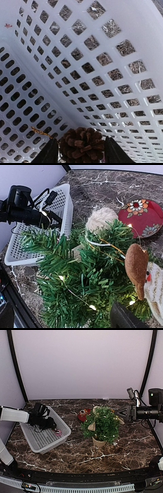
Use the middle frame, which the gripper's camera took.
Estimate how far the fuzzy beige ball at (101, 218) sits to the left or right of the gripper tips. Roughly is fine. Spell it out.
Right by five centimetres.
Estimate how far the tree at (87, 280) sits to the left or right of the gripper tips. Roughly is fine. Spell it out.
Right by three centimetres.
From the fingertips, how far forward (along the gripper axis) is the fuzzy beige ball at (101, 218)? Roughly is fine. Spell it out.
Thirteen centimetres.
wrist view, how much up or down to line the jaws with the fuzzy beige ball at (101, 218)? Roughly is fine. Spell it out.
Up by three centimetres.
